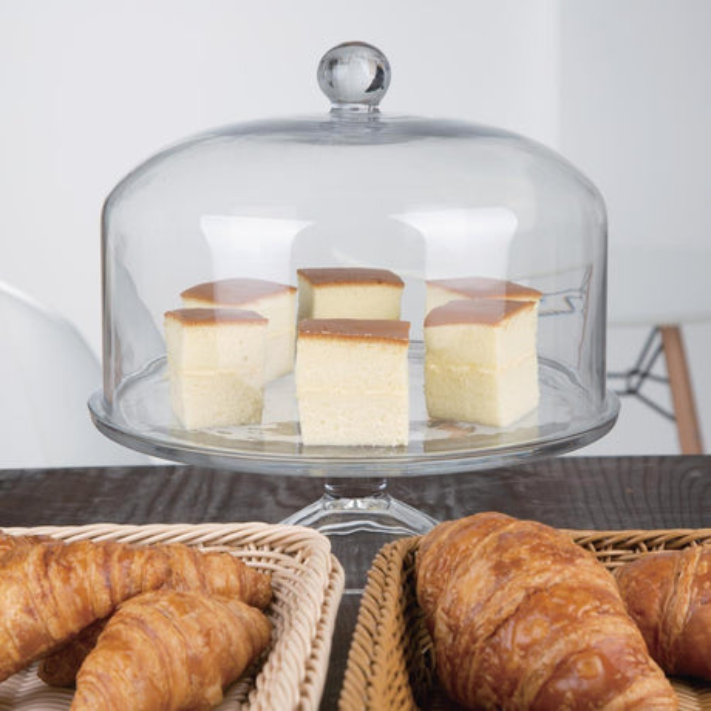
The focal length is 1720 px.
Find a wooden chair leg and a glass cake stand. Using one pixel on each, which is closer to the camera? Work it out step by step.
Wooden chair leg: at (682, 391), depth ~ 217.4 cm
Glass cake stand: at (354, 224), depth ~ 99.5 cm
Depths: 99.5 < 217.4
Answer: glass cake stand
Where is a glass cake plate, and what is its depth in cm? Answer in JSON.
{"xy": [299, 459], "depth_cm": 88.4}
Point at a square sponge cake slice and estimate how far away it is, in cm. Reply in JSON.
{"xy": [353, 382], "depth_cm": 93.6}
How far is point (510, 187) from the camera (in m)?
1.023
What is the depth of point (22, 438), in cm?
134.2
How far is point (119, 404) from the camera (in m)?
1.010
